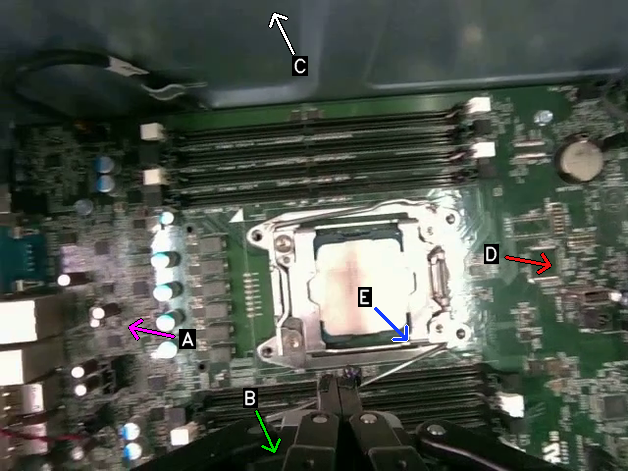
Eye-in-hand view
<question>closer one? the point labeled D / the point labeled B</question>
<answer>The point labeled B</answer>
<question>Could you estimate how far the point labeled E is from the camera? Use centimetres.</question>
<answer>18.5 cm</answer>
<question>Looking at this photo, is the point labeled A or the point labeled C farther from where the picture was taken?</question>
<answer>The point labeled A</answer>
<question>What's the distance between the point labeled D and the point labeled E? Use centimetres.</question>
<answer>8.2 cm</answer>
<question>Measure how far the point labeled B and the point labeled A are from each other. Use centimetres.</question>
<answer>11.3 cm</answer>
